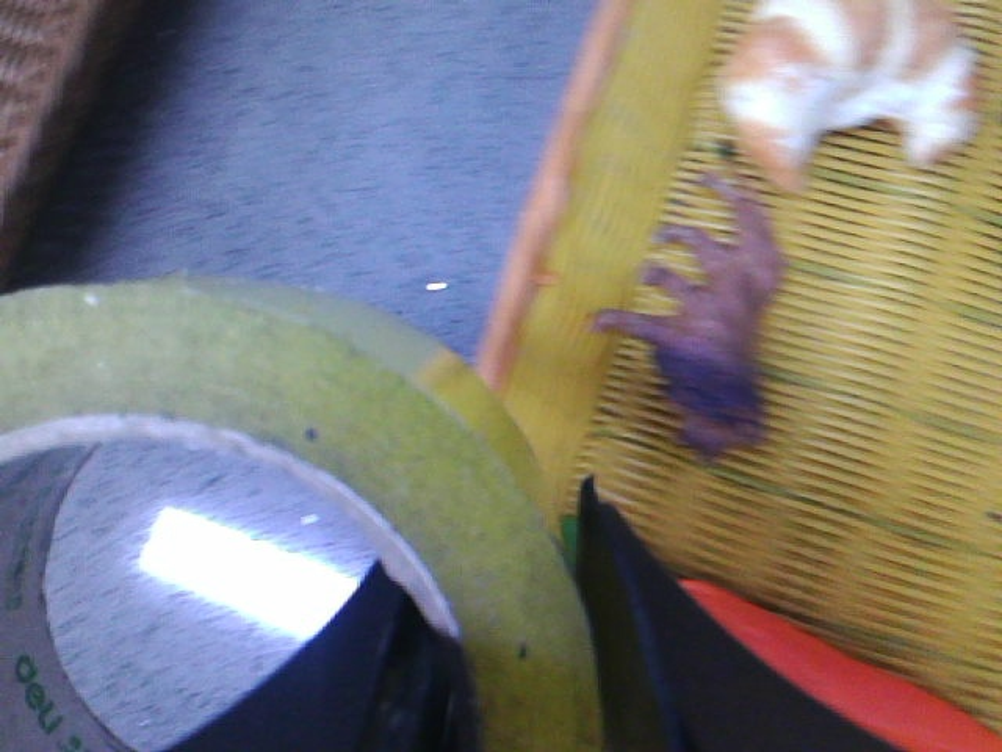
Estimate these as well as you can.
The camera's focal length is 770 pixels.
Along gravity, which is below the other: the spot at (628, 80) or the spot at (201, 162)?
The spot at (201, 162) is lower.
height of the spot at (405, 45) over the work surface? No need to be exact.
It's 0cm up.
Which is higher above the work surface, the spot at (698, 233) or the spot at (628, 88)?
The spot at (628, 88) is higher.
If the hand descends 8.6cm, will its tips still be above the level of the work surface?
yes
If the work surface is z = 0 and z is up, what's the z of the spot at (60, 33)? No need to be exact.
It's 7cm up.
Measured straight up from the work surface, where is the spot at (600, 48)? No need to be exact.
Its height is 7cm.
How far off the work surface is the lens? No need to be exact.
It's 33cm up.
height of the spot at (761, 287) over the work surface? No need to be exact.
Its height is 3cm.
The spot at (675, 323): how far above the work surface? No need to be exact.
It's 4cm up.
